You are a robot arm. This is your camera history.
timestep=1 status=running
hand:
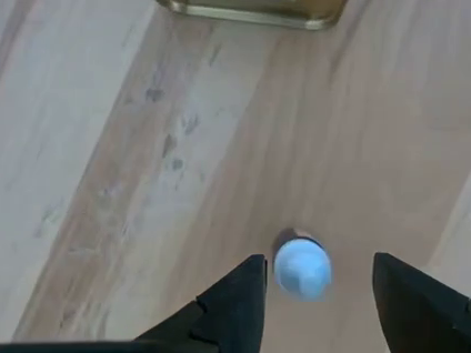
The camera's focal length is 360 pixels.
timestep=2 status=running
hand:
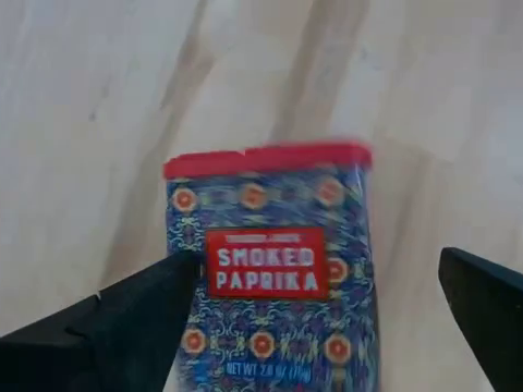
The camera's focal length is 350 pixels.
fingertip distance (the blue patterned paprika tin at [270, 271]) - 1.5 cm
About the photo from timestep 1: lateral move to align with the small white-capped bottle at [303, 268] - 0.4 cm left
